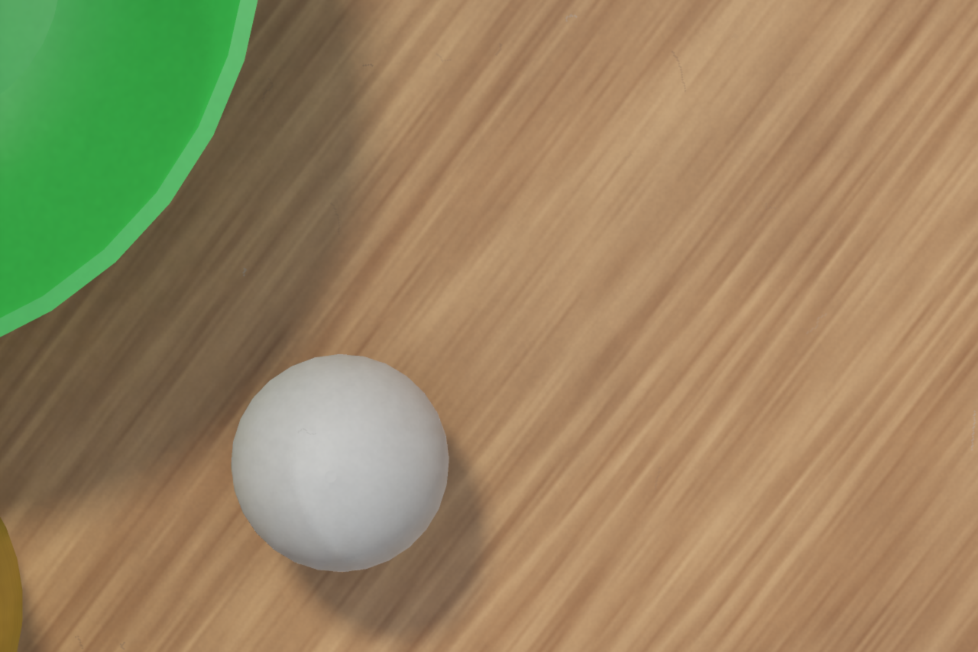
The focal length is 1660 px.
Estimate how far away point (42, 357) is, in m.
0.349
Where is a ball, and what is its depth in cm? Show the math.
Pixel: (340, 463)
Edge pixels: (263, 539), (417, 386)
Apparent span = sqrt((417 - 263)**2 + (539 - 386)**2) = 217 px
Physical span ~ 4.2 cm
Distance from the camera = focal length * physical span / apparent span = 1660 * 4.2 / 217 = 32.1 cm
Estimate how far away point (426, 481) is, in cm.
31.7
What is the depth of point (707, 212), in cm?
34.8
